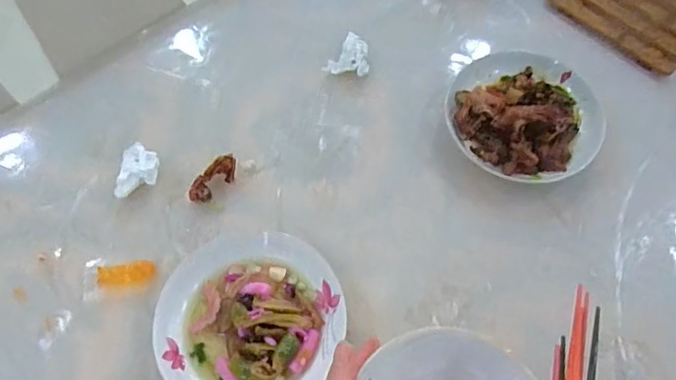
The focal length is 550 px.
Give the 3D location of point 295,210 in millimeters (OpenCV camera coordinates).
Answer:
(-45, 21, 577)

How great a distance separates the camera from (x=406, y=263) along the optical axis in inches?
21.77

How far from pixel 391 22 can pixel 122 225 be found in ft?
1.312

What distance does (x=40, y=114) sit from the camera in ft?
2.074

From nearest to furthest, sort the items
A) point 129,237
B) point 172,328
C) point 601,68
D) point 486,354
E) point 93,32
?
point 486,354
point 172,328
point 129,237
point 601,68
point 93,32

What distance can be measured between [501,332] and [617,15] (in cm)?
43.0

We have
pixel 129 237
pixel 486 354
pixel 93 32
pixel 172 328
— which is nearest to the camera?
pixel 486 354

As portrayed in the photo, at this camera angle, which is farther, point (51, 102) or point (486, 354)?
point (51, 102)

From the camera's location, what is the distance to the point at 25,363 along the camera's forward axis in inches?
20.05

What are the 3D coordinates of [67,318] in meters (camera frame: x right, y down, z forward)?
(-0.260, 0.124, 0.527)

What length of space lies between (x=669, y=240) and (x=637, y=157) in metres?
0.098

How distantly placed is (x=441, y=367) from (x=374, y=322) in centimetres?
12.5

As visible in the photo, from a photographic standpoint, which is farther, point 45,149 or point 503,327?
point 45,149

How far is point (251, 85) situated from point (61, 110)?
22.0cm

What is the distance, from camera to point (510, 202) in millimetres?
581

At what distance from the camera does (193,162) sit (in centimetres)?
61.2

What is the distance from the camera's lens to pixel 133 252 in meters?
0.557

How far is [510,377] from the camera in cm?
38.5

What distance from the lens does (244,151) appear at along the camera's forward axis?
620mm

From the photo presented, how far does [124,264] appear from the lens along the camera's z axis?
54.9 centimetres

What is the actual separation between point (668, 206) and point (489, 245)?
0.195 meters

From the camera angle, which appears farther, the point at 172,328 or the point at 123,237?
the point at 123,237

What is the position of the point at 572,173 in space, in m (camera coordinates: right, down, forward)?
(0.244, -0.017, 0.570)
